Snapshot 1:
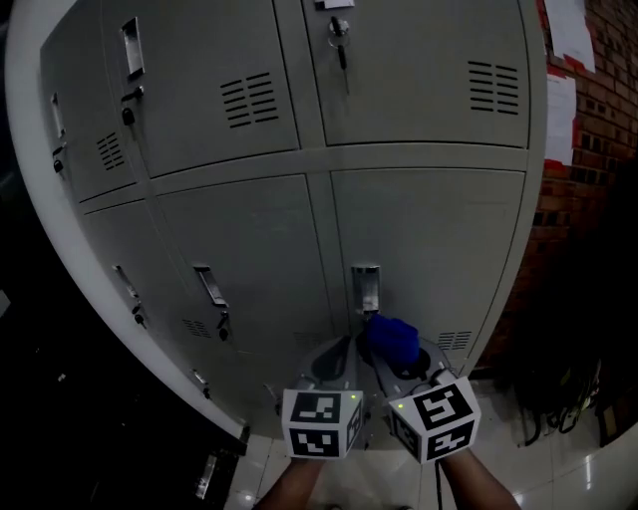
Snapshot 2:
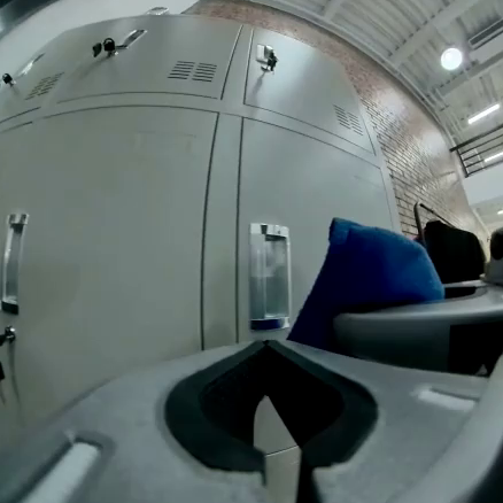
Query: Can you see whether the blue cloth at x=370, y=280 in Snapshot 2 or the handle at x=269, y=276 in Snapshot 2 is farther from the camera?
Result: handle
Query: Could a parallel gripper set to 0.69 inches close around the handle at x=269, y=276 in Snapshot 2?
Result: No
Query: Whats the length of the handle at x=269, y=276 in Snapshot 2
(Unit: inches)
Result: 4.2
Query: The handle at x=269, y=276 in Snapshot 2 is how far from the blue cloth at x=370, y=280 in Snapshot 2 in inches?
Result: 4.1
